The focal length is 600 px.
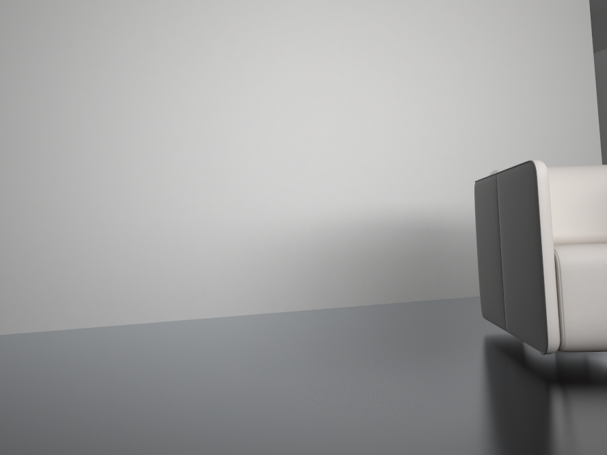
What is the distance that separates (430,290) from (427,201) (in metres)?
0.57

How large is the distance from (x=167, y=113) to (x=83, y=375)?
167 cm

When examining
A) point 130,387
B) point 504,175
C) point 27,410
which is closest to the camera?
point 27,410

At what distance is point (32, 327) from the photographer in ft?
10.0

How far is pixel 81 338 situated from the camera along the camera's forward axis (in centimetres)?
282

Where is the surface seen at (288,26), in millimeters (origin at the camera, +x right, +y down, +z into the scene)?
(-95, -1223, 3568)

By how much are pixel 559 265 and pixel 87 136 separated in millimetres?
2392

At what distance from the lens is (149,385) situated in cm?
189

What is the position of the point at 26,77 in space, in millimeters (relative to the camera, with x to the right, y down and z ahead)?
(-1415, -766, 3055)

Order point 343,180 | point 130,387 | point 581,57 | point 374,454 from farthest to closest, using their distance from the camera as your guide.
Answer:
point 581,57
point 343,180
point 130,387
point 374,454

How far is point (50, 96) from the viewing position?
3.09 metres

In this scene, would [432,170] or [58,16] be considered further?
[432,170]

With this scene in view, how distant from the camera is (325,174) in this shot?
3.64 m

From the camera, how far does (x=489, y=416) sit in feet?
4.81

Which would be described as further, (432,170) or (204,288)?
(432,170)

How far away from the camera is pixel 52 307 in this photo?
3093 mm

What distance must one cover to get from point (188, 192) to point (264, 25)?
3.61 feet

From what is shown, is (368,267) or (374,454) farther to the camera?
(368,267)

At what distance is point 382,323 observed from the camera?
2.97 m

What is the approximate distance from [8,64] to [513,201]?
99.4 inches

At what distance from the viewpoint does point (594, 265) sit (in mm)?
1848

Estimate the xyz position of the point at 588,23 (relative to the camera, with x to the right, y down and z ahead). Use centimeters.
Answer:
(220, -157, 445)

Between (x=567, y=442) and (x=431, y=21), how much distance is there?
3248mm
